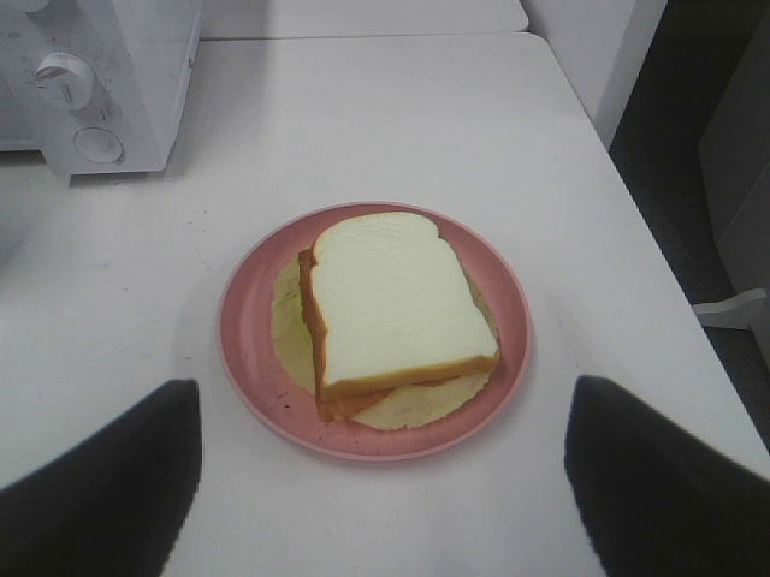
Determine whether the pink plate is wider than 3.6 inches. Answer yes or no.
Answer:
Yes.
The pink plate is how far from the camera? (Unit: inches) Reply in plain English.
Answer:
From the lens, the pink plate is about 15.0 inches away.
